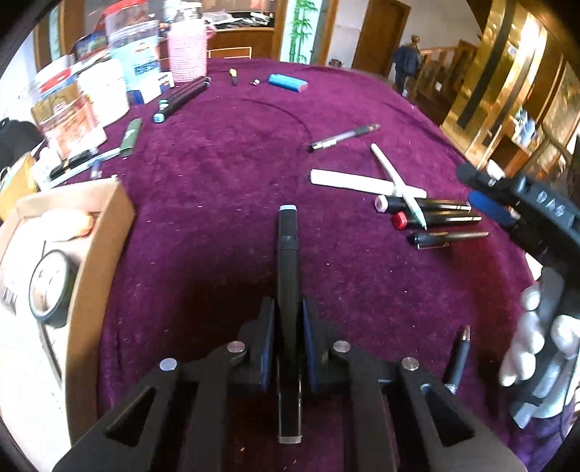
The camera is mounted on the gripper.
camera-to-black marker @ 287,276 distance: 12.6 cm
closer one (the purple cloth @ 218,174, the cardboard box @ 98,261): The cardboard box
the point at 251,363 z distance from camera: 7.0 cm
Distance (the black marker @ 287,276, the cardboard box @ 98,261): 12.3 cm
